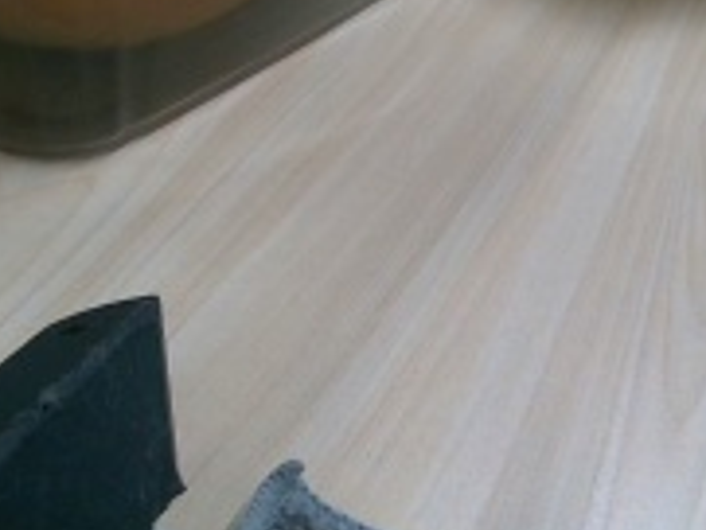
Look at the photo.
Query: Which of the spot at (x=579, y=368) and the spot at (x=228, y=138) is the camera farther from?
Result: the spot at (x=228, y=138)
Query: the spot at (x=72, y=395) or the spot at (x=551, y=516) nearer to camera
Result: the spot at (x=72, y=395)
Query: Please report the distance between the lens and the spot at (x=52, y=138).
Result: 232 mm
Query: what is distance between the spot at (x=72, y=395) and the spot at (x=579, y=368)
Result: 163 mm
Query: In this picture, how far from the camera is the spot at (x=286, y=91)?
Result: 277 mm
Query: How much distance separates the camera from the spot at (x=403, y=294)?
Result: 225 mm
Query: What's the distance between the spot at (x=551, y=516) and the spot at (x=52, y=138)?
Result: 159 mm
